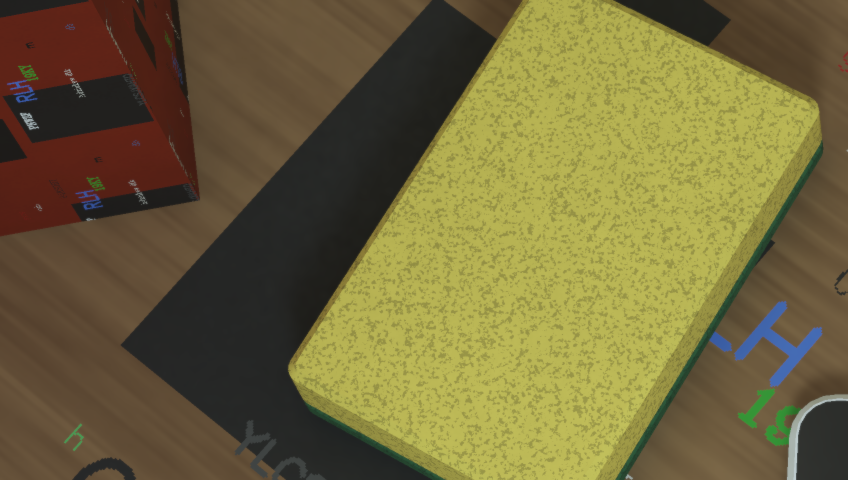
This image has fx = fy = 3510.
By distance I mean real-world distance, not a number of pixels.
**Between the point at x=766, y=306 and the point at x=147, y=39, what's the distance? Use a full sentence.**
The point at x=766, y=306 and the point at x=147, y=39 sit about 14.9 cm from each other.

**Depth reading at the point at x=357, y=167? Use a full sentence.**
As far as I can tell, the point at x=357, y=167 is 80.5 cm from the camera.

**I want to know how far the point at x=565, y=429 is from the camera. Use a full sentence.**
The point at x=565, y=429 sits 74.7 cm from the camera.

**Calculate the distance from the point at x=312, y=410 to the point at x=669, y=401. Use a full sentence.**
The point at x=312, y=410 and the point at x=669, y=401 are 7.9 cm apart.

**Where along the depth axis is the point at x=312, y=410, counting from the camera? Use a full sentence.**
The point at x=312, y=410 has a depth from the camera of 78.0 cm.

